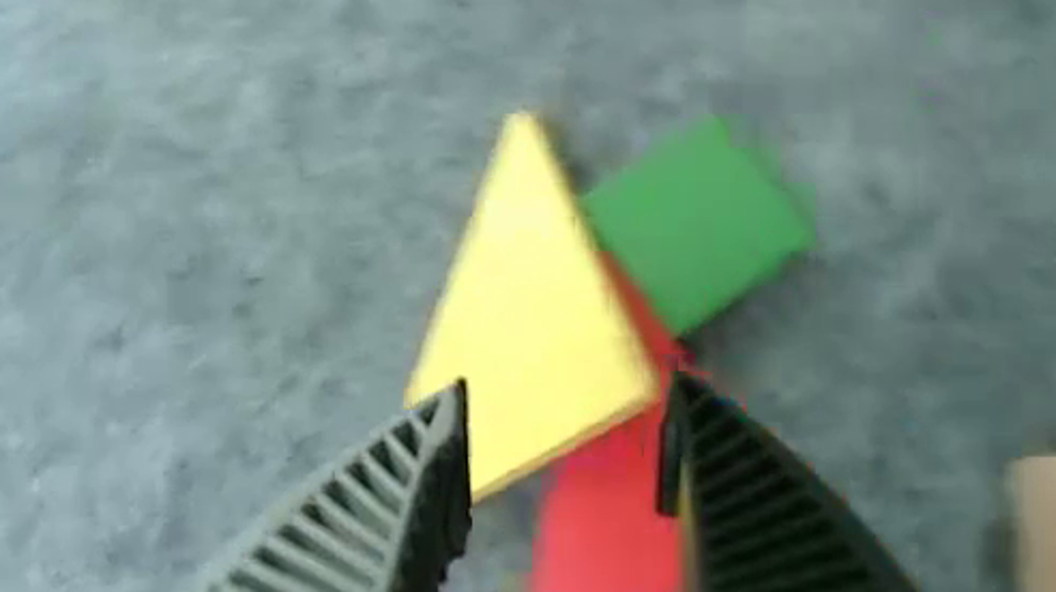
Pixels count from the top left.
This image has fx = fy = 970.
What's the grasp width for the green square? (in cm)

4 centimetres

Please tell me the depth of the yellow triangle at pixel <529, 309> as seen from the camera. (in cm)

The depth is 19 centimetres.

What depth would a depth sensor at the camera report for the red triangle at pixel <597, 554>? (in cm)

18 centimetres from the camera.

